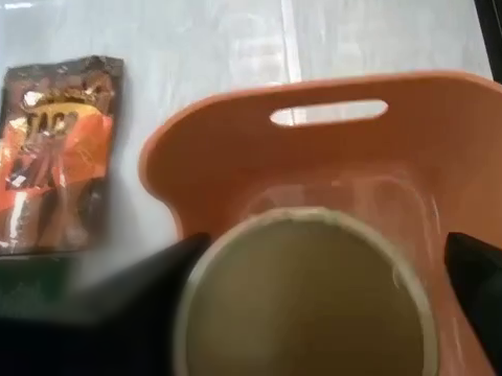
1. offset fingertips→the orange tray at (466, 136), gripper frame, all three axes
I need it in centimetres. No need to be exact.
6 centimetres right / 3 centimetres up / 4 centimetres forward
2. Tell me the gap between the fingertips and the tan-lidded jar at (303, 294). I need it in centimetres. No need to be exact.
3 centimetres
